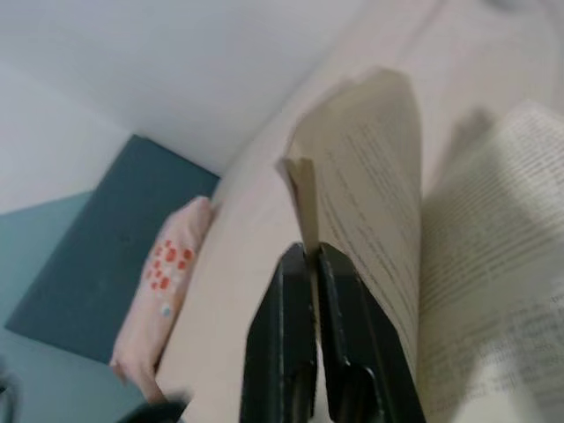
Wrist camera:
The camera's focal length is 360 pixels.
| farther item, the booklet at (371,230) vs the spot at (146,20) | the spot at (146,20) |
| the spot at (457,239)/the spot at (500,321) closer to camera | the spot at (500,321) |
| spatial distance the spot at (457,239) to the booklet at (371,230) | 7.2 cm |
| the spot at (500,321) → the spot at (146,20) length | 102.6 cm |
